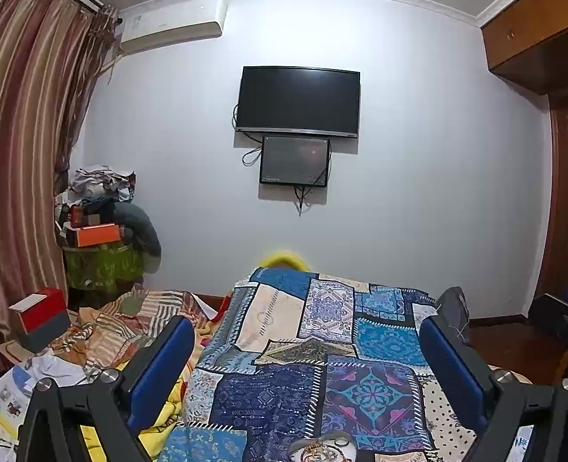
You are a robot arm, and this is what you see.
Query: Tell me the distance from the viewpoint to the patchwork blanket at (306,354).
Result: 60.2cm
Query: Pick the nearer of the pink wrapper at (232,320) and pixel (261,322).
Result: pink wrapper not found
